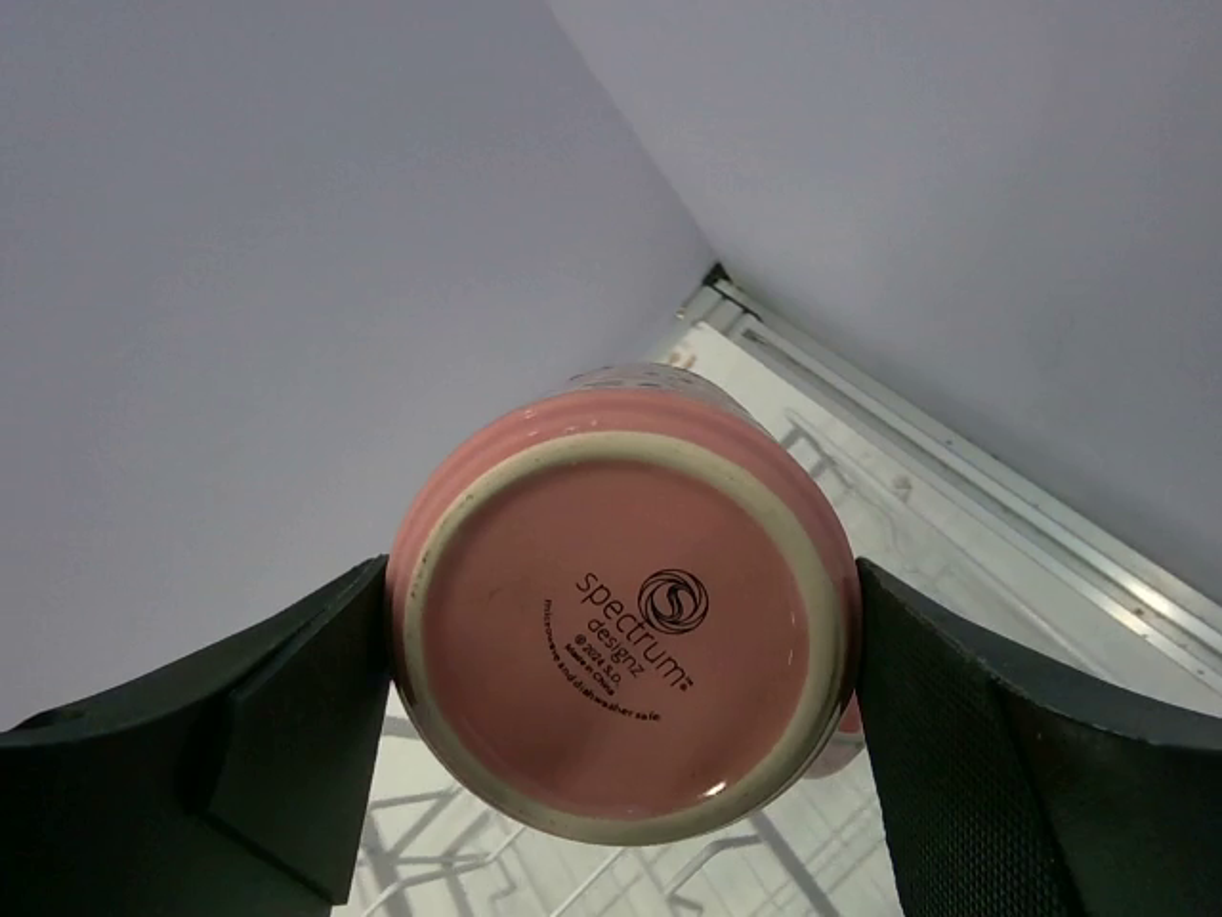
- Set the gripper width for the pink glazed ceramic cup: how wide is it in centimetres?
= 8
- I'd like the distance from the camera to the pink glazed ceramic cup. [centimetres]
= 12
